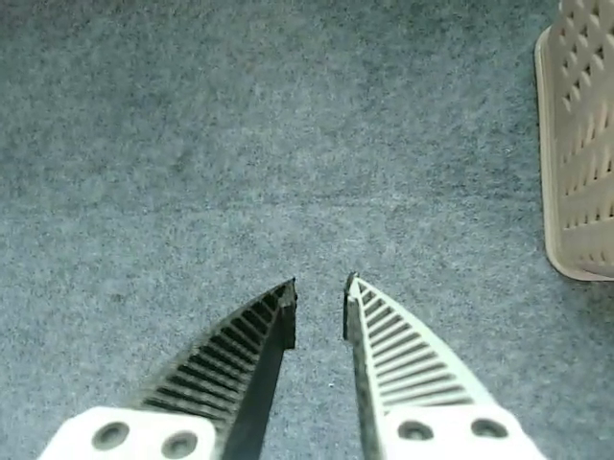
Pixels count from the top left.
<question>Give an estimate of the distance between the surface at column 11, row 384 and the surface at column 460, row 133.
Options: 29.6 in | 15.8 in</question>
<answer>15.8 in</answer>
<question>Give an estimate of the distance between the surface at column 59, row 330 and the surface at column 567, row 296.
Options: 14.2 in | 7.9 in | 4.4 in | 2.4 in</question>
<answer>14.2 in</answer>
<question>Give an estimate of the distance between the surface at column 384, row 228 and the surface at column 266, row 176.
Options: 3.5 in | 7.8 in | 5.2 in | 2.4 in</question>
<answer>3.5 in</answer>
